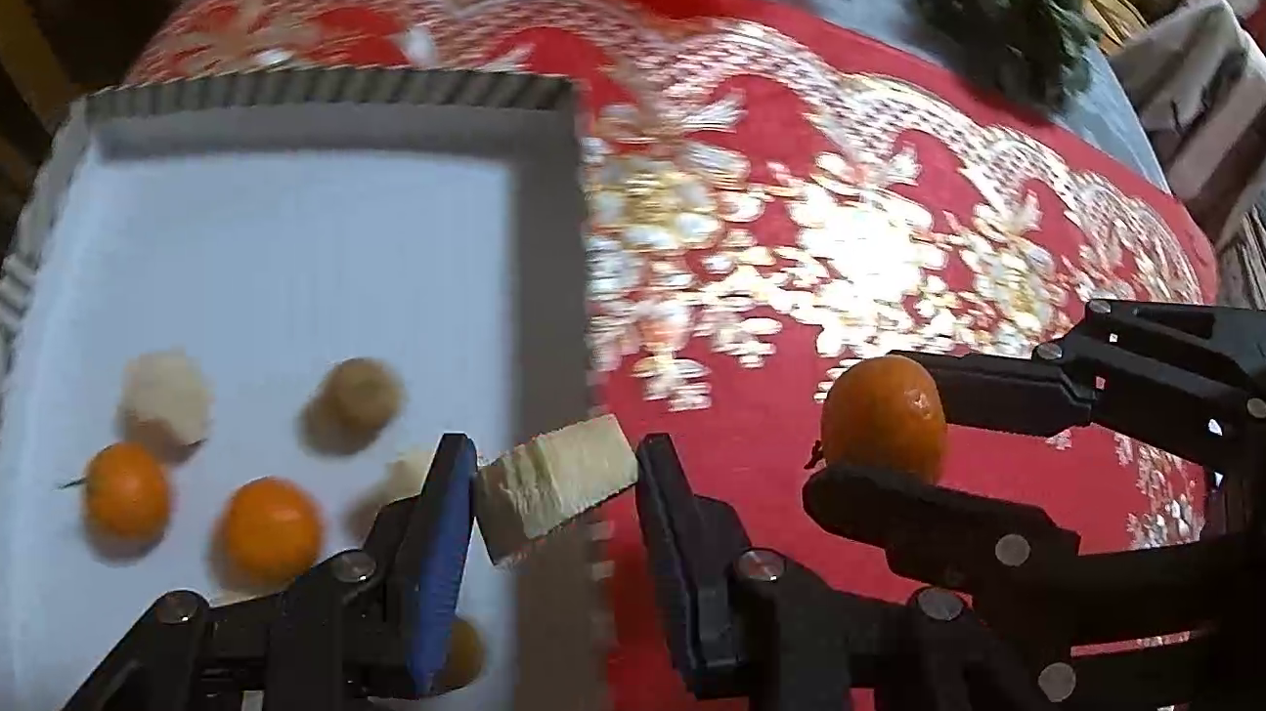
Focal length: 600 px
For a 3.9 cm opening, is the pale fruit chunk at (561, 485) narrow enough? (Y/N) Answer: Y
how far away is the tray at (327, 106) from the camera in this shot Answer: Somewhere near 22.2 cm.
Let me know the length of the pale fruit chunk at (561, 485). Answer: Around 3.2 cm, longest side.
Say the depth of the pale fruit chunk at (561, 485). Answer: I'd say 10.1 cm.
